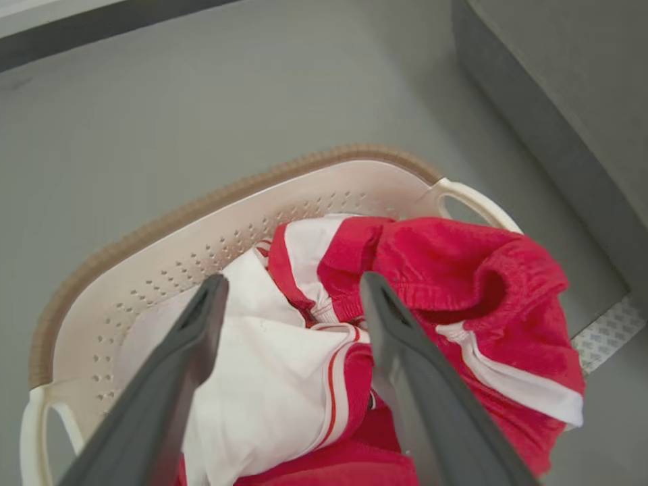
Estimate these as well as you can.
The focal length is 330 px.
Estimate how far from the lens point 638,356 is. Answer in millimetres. 406mm
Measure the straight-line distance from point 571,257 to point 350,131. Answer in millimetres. 318mm
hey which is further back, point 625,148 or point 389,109 point 389,109
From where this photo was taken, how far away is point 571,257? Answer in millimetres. 434mm
